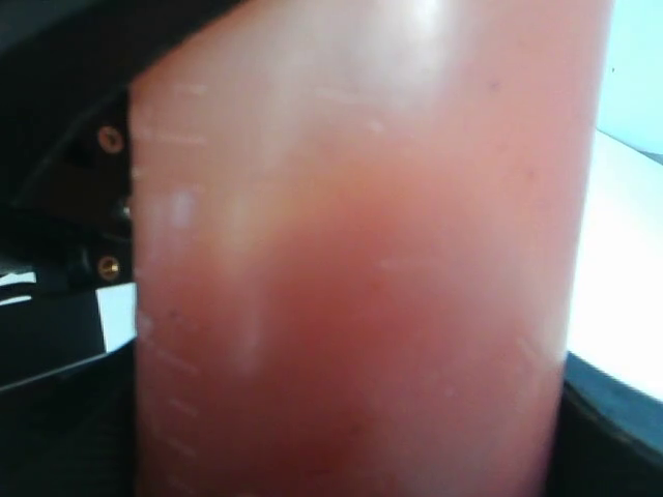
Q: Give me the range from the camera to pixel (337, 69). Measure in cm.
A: ~6.4 cm.
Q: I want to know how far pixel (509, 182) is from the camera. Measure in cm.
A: ~7.0 cm.
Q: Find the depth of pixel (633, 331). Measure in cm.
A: ~34.0 cm.
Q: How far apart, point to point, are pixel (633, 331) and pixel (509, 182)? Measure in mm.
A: ~331 mm.
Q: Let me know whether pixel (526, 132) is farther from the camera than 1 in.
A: Yes.
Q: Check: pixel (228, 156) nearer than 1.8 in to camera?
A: No.
